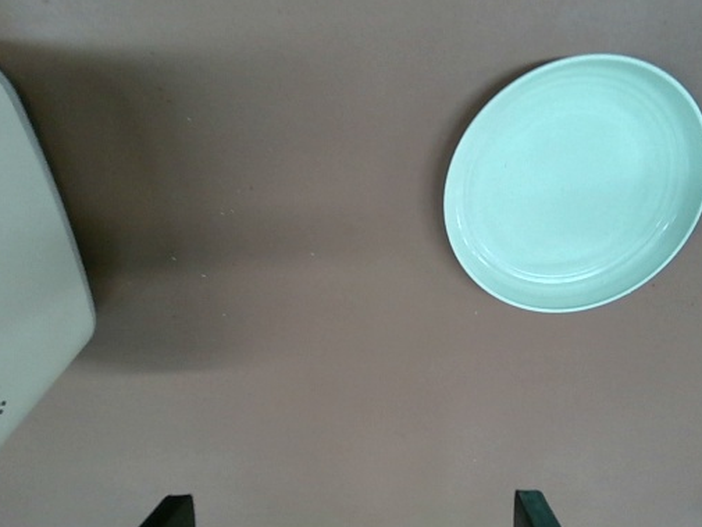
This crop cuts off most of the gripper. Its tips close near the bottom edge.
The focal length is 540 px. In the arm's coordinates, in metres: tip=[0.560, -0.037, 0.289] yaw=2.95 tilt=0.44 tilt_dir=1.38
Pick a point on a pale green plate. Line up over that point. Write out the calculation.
Pale green plate: pixel (577, 180)
Spot straight below the gripper: (375, 188)
Offset right in the picture ≈ 0.155 m
Offset up in the picture ≈ 0.005 m
Picture right, in the arm's axes = (cos(yaw), sin(yaw)) = (cos(2.95), sin(2.95)) = (-0.982, 0.190)
Picture up, in the arm's axes = (-sin(yaw), cos(yaw)) = (-0.190, -0.982)
Move = offset right × picture right + offset up × picture up = 0.155 × (-0.982, 0.190) + 0.005 × (-0.190, -0.982) = (-0.153, 0.025) m
Goal = tip + move = (0.560, -0.037) + (-0.153, 0.025) = (0.407, -0.012) m
Length of the move = √((-0.153)² + 0.025²) = 0.155 m
Already lined up (within 0.02 m)? 0.155 ≥ 0.02, so no
